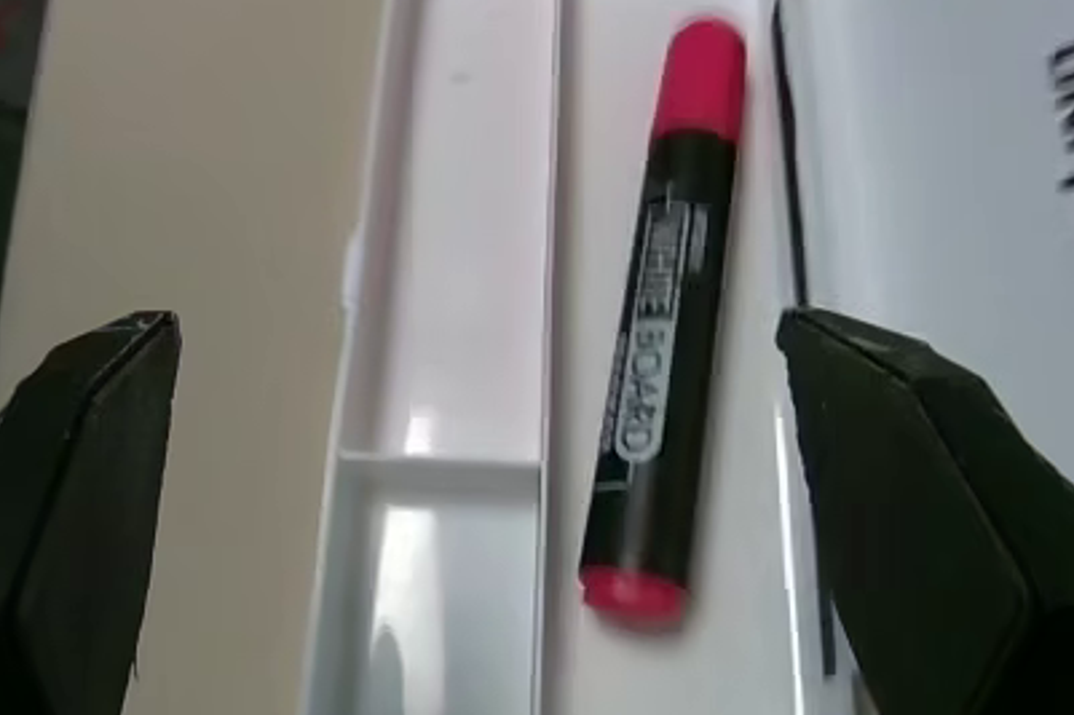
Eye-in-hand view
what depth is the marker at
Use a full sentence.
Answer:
The distance between the lens and the marker is 16.6 cm.
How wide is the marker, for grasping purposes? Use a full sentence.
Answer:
The real width of the marker is roughly 1.6 cm.
